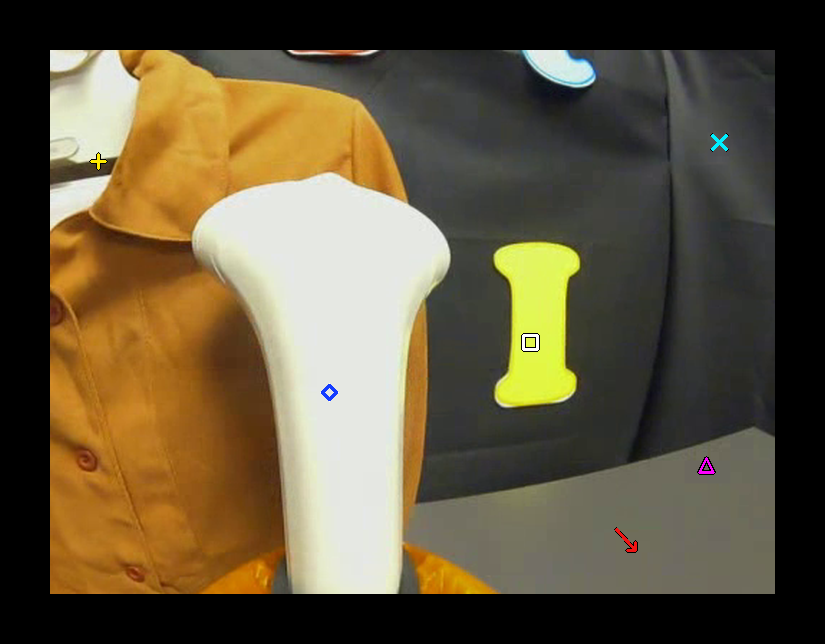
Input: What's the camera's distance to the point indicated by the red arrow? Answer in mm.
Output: About 305mm.
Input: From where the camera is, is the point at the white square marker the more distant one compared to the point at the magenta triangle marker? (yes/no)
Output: Yes
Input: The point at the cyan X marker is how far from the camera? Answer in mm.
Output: Roughly 727mm from the viewpoint.
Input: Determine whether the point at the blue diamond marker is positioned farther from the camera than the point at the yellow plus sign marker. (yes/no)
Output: No
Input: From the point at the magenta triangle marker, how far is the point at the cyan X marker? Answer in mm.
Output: 728mm or so.
